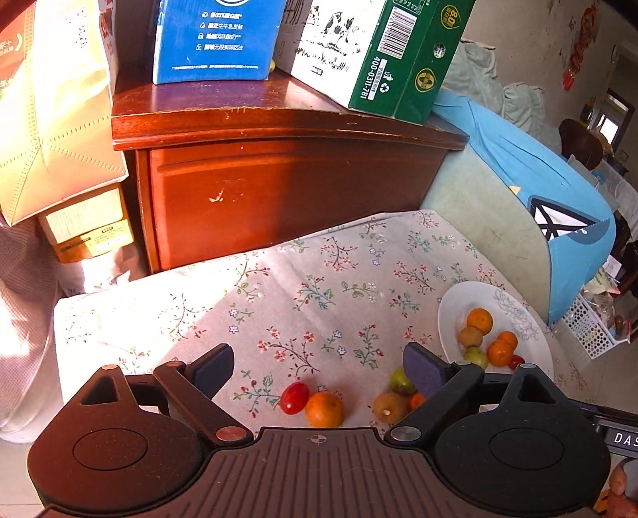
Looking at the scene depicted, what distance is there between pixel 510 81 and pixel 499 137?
939 millimetres

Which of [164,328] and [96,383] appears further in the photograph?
[164,328]

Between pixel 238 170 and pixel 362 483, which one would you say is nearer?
pixel 362 483

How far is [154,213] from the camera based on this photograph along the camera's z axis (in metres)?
0.248

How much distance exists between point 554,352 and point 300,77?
1.764 ft

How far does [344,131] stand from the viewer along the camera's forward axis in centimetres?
27.5

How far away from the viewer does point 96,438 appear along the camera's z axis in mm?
47

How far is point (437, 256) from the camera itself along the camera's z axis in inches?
16.65

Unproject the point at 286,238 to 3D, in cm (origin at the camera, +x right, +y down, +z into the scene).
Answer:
(-4.3, -4.8, 37.5)

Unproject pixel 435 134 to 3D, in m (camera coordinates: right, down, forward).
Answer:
(0.158, -0.193, 0.352)

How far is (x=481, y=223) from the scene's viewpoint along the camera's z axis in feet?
1.452

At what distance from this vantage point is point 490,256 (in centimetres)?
44.2

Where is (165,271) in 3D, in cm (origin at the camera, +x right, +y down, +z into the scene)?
(-16.4, -0.4, 28.6)

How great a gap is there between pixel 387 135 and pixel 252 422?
0.322 meters

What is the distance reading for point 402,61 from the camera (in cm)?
23.4

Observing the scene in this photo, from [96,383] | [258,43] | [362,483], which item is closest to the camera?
[362,483]

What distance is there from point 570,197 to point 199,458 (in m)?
0.484

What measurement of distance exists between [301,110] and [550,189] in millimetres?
367

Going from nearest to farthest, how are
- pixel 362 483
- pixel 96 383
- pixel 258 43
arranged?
pixel 362 483
pixel 96 383
pixel 258 43

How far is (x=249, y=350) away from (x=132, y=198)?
26.4 cm

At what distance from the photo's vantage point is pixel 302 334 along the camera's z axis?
28.0cm

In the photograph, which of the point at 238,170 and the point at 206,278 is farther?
the point at 206,278

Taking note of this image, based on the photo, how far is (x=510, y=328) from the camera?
351mm
